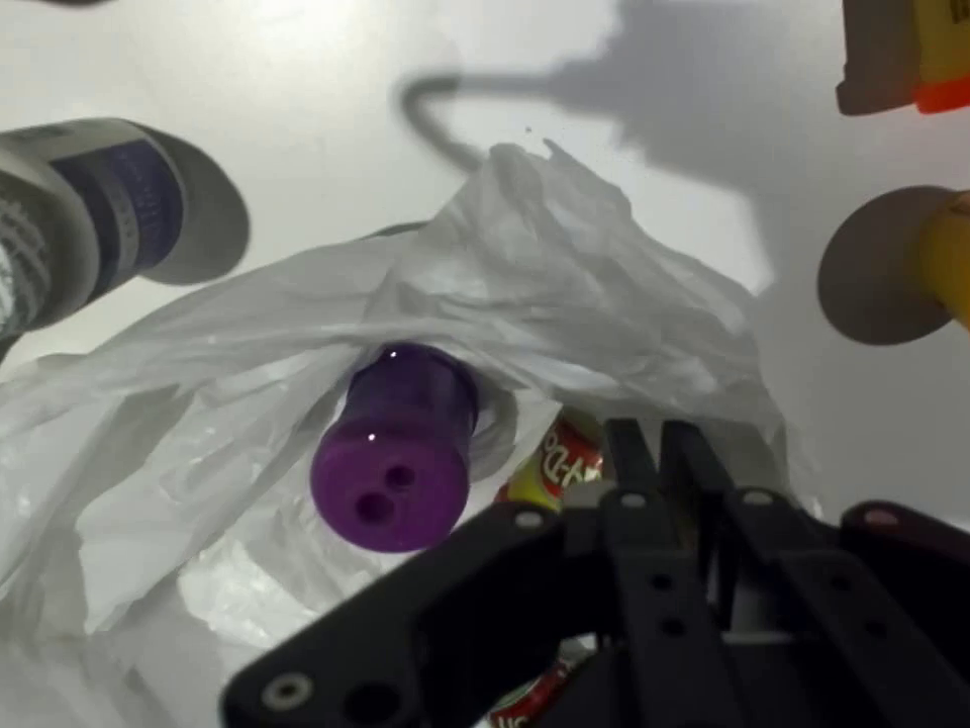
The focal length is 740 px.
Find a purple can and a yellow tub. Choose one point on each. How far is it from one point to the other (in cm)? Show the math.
Purple can: at (394, 450), depth ≈ 20.2 cm
Yellow tub: at (958, 263), depth ≈ 20.7 cm
Gap in the image plane ≈ 16.5 cm
Depth gap = 20.7 − 20.2 = 0.5 cm
Total distance = √(gap in the image plane² + depth gap²) = √(16.5² + 0.5²) = 16.5 cm
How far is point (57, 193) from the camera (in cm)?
17.2
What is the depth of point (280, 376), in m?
0.217
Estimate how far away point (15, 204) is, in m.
0.162
